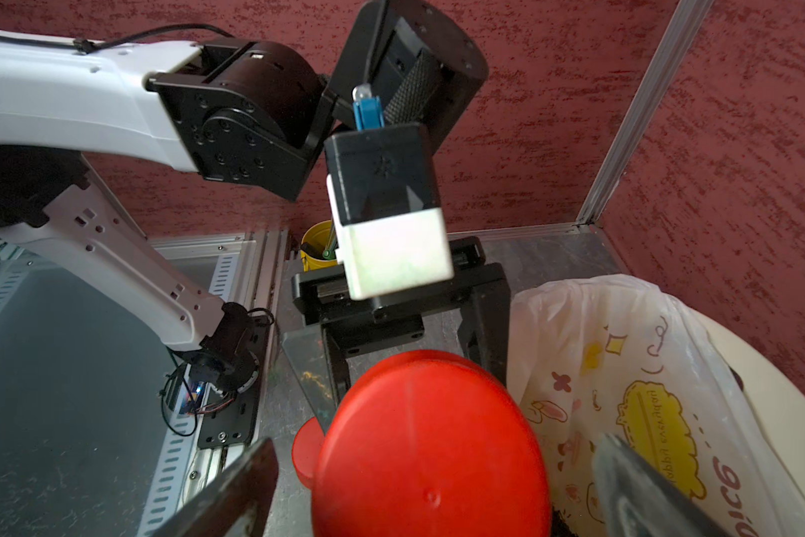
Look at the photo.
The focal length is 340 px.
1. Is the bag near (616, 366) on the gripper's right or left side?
Easy: right.
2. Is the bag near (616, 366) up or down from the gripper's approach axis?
Go down.
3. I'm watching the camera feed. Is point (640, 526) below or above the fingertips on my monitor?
In the photo, point (640, 526) is below the fingertips.
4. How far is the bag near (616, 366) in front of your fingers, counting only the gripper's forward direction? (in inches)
7.7 inches forward.
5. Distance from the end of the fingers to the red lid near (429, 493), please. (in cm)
1.1 centimetres from the fingertips.
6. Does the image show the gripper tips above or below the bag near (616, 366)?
The gripper tips appear below the bag near (616, 366) in the image.
